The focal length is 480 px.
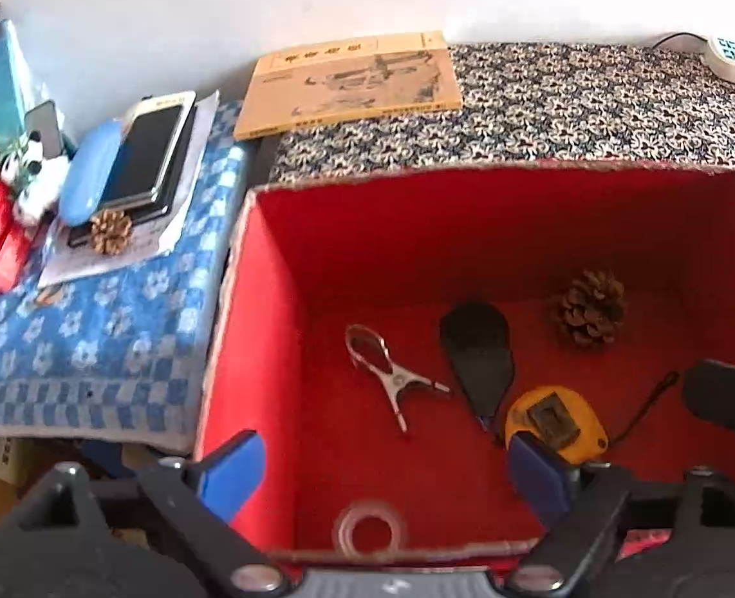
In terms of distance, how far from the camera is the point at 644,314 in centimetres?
29.7

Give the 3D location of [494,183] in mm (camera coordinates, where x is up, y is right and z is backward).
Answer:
(61, 65, -239)

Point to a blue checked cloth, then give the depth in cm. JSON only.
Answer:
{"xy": [82, 345], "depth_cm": 38.9}

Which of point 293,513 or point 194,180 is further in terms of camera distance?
point 194,180

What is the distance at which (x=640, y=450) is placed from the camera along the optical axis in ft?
0.821

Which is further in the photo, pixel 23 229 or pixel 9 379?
pixel 23 229

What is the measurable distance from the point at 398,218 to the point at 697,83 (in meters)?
0.501

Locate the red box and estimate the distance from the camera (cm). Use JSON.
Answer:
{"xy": [269, 345], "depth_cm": 25.9}

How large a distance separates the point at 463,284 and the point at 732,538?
25.8 cm

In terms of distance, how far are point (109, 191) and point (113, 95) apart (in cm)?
25.2

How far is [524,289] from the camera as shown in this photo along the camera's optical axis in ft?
1.009

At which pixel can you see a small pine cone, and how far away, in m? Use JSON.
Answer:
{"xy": [111, 232], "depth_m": 0.428}

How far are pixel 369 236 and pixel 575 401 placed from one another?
0.154m

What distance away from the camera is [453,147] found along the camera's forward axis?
1.420ft

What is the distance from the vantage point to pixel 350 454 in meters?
0.280

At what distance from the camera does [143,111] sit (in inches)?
21.63

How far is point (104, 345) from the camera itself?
384mm

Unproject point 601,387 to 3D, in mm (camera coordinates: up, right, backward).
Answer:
(-56, 149, -276)

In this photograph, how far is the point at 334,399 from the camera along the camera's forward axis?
30.2 centimetres

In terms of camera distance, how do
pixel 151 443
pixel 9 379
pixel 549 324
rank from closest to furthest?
pixel 549 324 → pixel 151 443 → pixel 9 379
